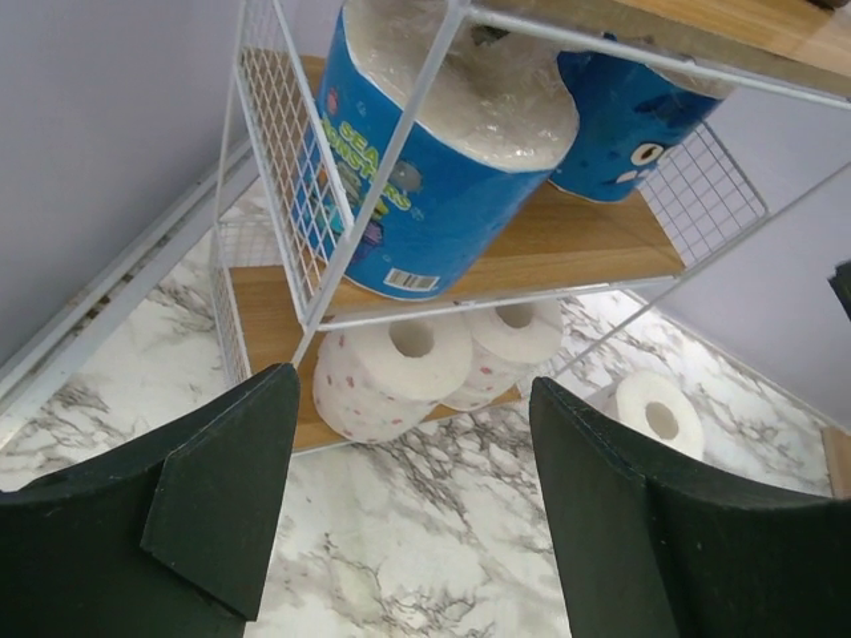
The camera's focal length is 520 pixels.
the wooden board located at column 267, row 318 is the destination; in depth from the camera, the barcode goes farther
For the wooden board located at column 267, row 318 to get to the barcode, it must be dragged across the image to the right.
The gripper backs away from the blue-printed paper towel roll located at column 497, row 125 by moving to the left.
